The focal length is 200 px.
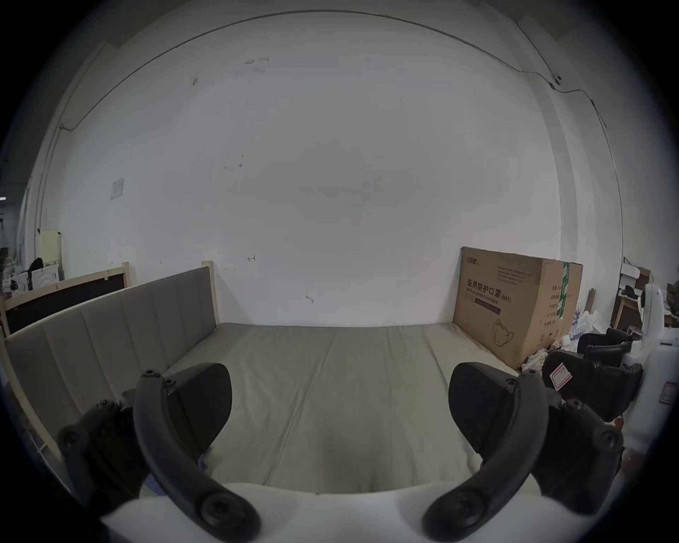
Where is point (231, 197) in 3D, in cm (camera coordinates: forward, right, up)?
(97.9, -61.3, 42.4)

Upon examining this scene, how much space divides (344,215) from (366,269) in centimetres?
31.1

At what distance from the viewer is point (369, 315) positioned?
113.4cm

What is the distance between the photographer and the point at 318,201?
3.323 ft

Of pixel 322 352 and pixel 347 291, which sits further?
pixel 347 291

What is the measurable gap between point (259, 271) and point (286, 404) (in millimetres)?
737

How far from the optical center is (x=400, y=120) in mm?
942

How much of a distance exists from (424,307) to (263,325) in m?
0.972

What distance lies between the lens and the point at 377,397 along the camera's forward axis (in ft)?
1.856

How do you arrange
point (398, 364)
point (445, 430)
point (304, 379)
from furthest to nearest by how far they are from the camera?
point (398, 364), point (304, 379), point (445, 430)

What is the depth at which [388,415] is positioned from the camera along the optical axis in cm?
48.5

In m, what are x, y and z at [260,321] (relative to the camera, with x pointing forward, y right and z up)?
(1.109, -0.472, -0.290)

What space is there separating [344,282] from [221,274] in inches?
28.24

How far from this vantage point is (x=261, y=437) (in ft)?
1.256

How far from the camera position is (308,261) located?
106.7 cm

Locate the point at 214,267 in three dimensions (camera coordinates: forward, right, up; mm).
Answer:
(1039, -739, 30)

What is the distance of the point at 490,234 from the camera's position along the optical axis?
109.0 centimetres

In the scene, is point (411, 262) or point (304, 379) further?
point (411, 262)

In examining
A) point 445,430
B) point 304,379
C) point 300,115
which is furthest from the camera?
point 300,115

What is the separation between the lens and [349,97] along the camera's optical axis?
905 mm

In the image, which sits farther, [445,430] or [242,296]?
[242,296]

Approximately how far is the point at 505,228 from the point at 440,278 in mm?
659

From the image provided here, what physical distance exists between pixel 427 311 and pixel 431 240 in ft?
1.415
